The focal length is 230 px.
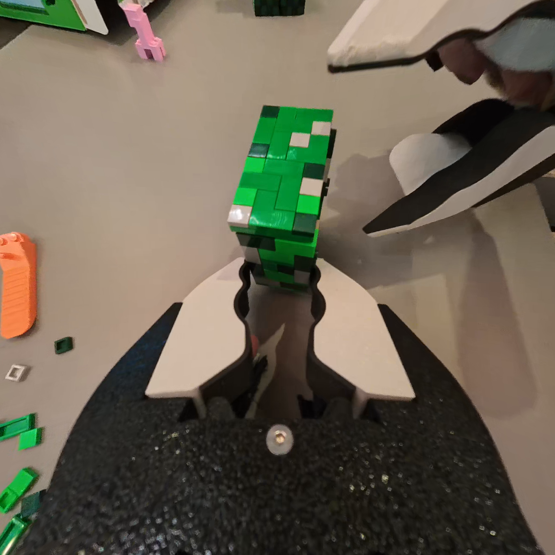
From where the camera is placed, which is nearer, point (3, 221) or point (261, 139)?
point (261, 139)

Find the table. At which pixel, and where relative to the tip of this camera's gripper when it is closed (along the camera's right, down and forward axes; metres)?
(120, 180), offset (-0.132, -0.072, 0.050)

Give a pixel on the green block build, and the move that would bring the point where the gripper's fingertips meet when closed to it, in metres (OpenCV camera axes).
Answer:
[282,180], offset (0.001, -0.028, -0.054)

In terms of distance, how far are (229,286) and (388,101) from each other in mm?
276

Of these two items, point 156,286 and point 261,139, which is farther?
point 156,286

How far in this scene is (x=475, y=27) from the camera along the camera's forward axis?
0.065 meters

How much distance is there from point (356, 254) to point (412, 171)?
62 millimetres

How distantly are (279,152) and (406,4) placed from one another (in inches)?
2.03

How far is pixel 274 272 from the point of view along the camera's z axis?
122 mm

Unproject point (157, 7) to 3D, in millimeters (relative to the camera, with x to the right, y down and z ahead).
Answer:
(-161, -362, 311)

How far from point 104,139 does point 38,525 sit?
0.872 ft

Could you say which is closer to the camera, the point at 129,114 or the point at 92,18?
the point at 129,114

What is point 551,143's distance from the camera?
104 mm

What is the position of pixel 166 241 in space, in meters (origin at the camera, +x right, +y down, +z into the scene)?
(-0.082, -0.027, 0.173)

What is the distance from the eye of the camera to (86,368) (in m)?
0.137

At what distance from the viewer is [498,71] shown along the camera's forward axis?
0.121 m

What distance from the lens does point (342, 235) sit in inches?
7.09

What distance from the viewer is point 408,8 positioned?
0.199 ft

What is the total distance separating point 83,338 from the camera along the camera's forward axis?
0.471ft
